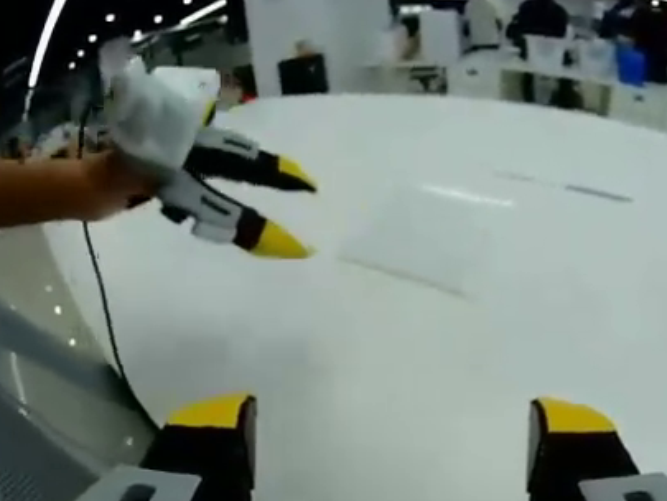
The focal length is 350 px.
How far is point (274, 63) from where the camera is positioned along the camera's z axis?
2.55 metres

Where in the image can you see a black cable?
(104,304)

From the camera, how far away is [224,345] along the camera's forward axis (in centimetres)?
32.2

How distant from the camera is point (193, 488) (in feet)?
0.20

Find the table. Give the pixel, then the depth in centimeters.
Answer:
[651, 305], 24.5 centimeters

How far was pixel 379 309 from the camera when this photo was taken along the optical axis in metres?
0.33

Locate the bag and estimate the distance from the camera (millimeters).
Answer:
(429,231), 427 millimeters

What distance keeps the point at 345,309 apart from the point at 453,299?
107mm

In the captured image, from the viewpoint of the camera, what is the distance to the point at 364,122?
90.8cm

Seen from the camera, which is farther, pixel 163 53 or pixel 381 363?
pixel 163 53

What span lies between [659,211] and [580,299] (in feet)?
0.97

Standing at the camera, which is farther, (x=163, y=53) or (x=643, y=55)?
(x=163, y=53)

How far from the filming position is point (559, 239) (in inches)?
14.40

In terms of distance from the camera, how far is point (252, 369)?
0.962ft

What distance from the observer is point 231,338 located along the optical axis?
1.076 feet

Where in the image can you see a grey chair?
(9, 470)

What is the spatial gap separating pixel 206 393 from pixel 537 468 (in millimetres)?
276

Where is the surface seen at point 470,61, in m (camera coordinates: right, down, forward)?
(0.938, -1.352, 2.086)

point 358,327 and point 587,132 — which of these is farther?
point 587,132

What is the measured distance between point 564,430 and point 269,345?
0.28 metres

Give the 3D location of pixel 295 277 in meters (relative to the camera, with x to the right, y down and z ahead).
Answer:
(-0.043, 0.031, 0.393)
